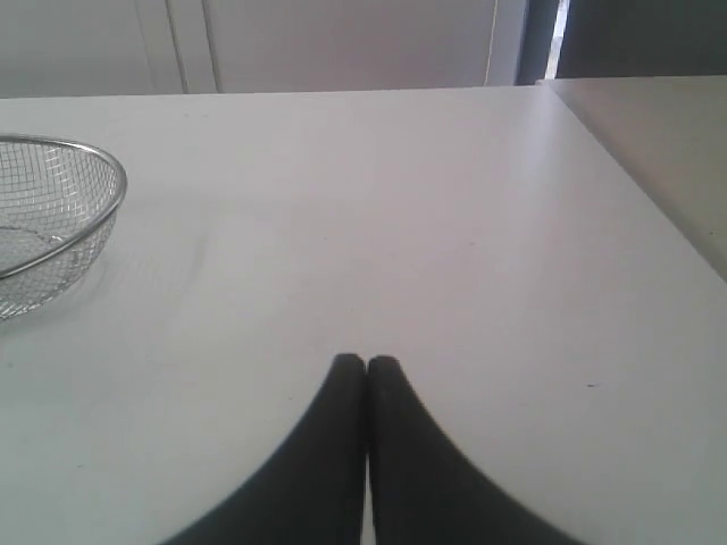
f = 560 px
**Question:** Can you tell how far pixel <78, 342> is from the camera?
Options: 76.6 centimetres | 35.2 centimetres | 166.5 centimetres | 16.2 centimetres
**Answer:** 35.2 centimetres

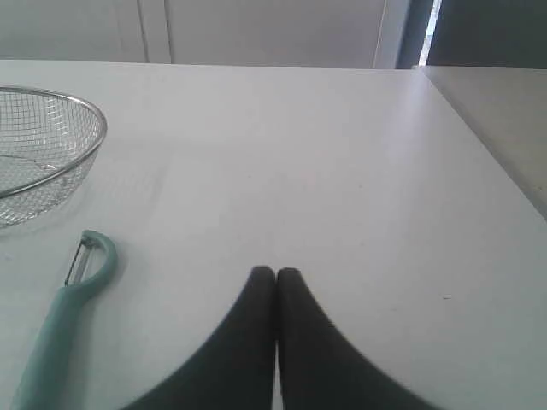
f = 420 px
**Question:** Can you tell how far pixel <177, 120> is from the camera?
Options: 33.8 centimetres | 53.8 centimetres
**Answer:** 53.8 centimetres

